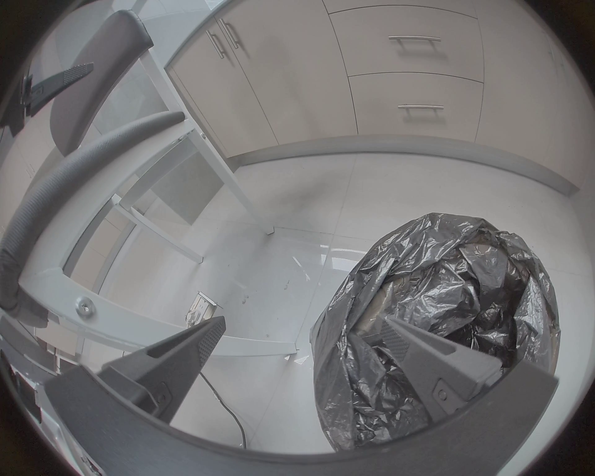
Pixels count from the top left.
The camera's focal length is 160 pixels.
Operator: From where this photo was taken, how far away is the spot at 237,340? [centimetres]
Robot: Maybe 17.7 centimetres.
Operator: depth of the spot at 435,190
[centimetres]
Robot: It's about 41.6 centimetres away.
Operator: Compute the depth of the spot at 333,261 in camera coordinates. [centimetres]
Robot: About 41.7 centimetres from the camera.
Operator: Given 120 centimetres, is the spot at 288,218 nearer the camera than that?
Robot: Yes.
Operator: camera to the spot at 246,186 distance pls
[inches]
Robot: The spot at 246,186 sits about 32.0 inches away.
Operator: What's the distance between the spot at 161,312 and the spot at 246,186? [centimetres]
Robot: Close to 72.9 centimetres.
